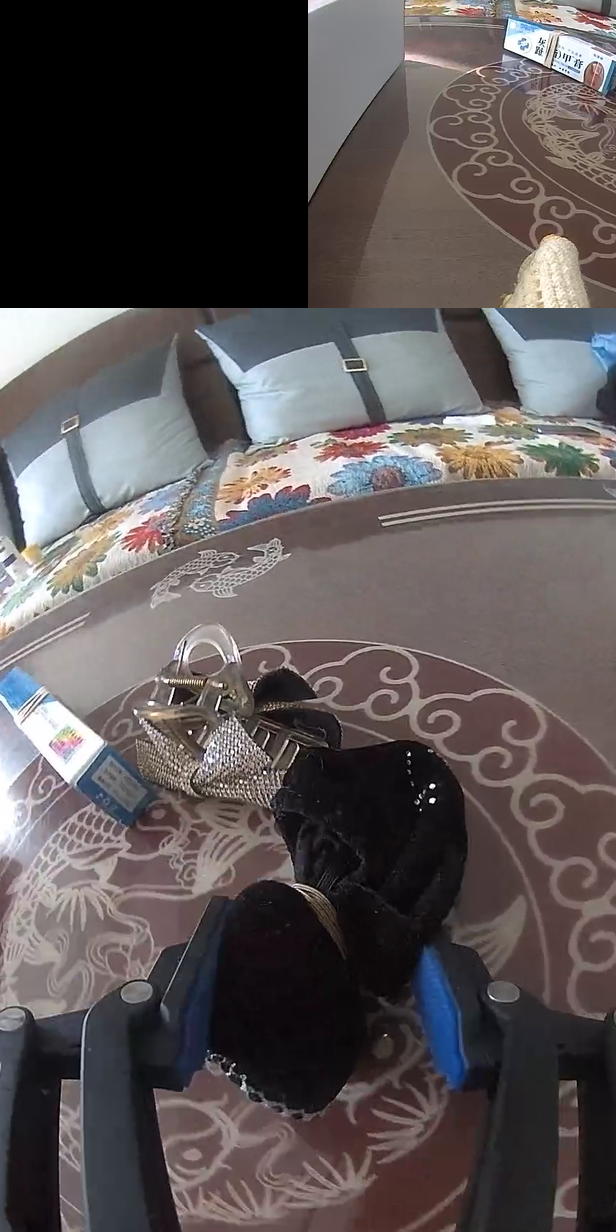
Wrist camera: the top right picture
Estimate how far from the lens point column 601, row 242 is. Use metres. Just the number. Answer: 0.15
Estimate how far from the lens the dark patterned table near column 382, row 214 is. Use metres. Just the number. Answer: 0.17
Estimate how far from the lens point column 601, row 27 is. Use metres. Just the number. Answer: 0.88
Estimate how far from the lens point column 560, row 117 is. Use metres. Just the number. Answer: 0.26
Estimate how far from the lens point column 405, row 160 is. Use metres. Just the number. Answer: 0.21
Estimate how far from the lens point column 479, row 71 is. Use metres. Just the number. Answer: 0.32
